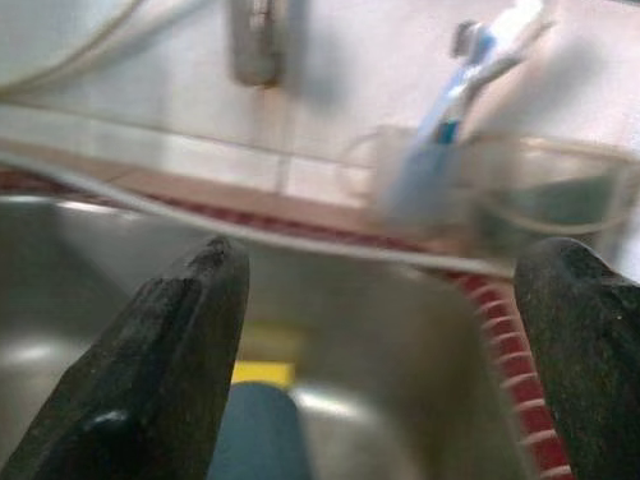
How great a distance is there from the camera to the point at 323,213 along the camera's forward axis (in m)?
0.432

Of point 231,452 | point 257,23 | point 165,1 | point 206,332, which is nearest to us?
point 206,332

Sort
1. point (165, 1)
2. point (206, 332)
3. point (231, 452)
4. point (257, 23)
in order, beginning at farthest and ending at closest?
point (165, 1) > point (257, 23) > point (231, 452) > point (206, 332)

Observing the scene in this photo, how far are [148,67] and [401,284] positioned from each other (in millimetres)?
282

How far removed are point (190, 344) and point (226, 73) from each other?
0.402 m

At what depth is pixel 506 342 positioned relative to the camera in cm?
28.4

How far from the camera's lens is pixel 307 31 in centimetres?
41.6

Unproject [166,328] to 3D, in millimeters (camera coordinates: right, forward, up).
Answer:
(-20, 69, -12)

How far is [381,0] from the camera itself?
401mm

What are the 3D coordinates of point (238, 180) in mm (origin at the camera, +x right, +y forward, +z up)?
(-74, 467, 54)

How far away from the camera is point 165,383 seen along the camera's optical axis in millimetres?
62

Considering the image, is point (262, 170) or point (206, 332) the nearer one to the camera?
point (206, 332)

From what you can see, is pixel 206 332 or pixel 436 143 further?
pixel 436 143

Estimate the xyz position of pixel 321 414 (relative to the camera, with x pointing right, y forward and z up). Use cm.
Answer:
(0.1, 41.3, -13.9)

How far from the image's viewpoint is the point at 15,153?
17.68 inches

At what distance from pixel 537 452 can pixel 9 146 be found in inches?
18.70

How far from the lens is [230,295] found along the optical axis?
89 millimetres

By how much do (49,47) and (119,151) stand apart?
0.335 ft

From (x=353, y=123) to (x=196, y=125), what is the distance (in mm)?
139

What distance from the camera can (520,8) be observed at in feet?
1.055

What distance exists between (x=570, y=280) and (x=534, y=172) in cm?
27.4

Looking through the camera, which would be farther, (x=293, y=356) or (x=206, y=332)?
(x=293, y=356)

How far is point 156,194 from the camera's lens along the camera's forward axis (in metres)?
0.415
